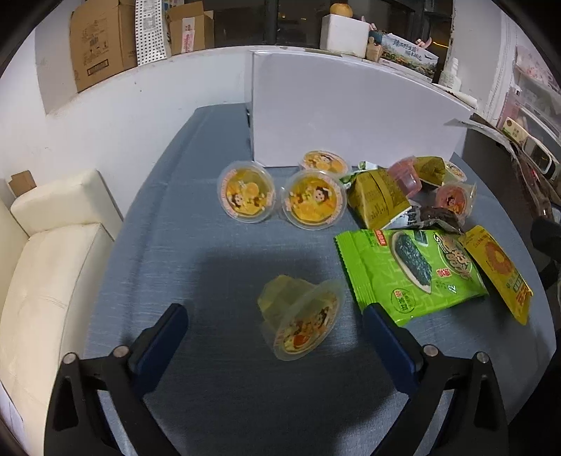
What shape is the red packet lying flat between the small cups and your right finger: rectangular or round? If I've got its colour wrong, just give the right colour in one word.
Green
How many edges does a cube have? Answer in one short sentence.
A cube has twelve edges.
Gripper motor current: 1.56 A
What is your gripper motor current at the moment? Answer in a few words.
It's 1.56 A.
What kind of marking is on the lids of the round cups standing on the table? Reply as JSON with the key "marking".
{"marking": "printed cartoon picture"}
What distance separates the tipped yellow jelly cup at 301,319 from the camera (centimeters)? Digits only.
9.0
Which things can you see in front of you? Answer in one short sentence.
I can see small lidded cups, colourful snack packets, a dark table, a white partition, a cream seat and cardboard boxes.
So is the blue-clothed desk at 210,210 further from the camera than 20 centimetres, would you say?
No
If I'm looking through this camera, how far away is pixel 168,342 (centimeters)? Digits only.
8.3
